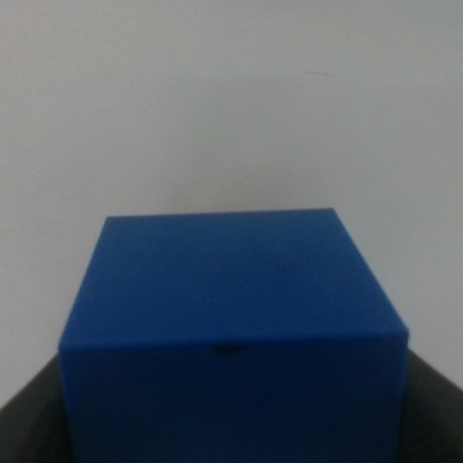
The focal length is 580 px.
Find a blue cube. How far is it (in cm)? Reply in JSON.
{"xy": [234, 320], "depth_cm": 13.9}
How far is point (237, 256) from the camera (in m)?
0.16
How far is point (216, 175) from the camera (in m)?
0.28
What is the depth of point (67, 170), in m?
0.28
